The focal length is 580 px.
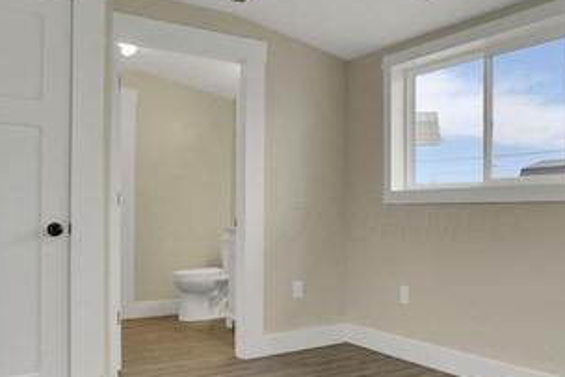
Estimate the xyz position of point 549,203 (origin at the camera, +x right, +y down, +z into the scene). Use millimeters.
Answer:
(1469, 77, 2969)

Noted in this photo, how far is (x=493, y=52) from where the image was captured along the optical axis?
3.53 meters

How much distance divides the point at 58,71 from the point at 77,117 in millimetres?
226

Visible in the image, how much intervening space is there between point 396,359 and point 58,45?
2772 mm

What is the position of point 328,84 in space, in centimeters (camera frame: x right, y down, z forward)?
(38, -81, 458)

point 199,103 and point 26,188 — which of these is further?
point 199,103

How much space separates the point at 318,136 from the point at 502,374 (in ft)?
7.34

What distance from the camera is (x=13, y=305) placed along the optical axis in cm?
291

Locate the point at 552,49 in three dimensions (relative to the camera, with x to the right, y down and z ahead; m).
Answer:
(1.55, -0.81, 3.14)

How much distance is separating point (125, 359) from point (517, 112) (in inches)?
123

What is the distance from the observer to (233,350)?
172 inches

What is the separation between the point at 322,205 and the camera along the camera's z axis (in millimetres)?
4508

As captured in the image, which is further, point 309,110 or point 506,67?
point 309,110

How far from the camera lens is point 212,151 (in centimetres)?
655

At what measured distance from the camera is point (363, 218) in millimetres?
4435

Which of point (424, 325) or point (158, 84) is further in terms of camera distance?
point (158, 84)

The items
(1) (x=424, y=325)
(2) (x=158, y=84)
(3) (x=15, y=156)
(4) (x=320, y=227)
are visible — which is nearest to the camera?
(3) (x=15, y=156)

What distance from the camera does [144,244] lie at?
617 cm

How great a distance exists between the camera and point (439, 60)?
13.0 feet

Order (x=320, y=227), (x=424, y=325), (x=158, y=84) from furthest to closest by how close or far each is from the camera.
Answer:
(x=158, y=84) → (x=320, y=227) → (x=424, y=325)

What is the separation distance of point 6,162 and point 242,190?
5.18ft

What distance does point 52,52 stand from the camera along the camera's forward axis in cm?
303

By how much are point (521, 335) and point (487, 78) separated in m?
1.62
